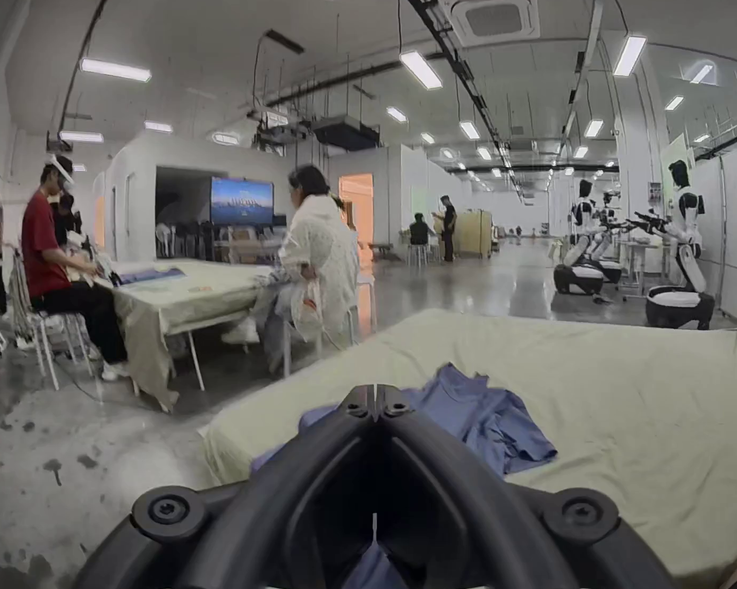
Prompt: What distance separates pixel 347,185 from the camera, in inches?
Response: In camera coordinates, pixel 347,185 has a depth of 322.9 in.

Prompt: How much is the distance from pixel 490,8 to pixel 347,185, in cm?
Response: Going straight from pixel 490,8 to pixel 347,185 covers 651.1 cm.

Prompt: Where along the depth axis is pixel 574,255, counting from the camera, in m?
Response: From where the picture was taken, pixel 574,255 is about 3.501 m away.

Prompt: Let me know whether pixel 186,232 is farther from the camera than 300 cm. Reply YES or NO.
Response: YES

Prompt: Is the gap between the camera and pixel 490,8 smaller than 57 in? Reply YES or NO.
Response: NO

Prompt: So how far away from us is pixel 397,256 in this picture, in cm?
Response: The z-distance from the camera to pixel 397,256 is 767.8 cm.

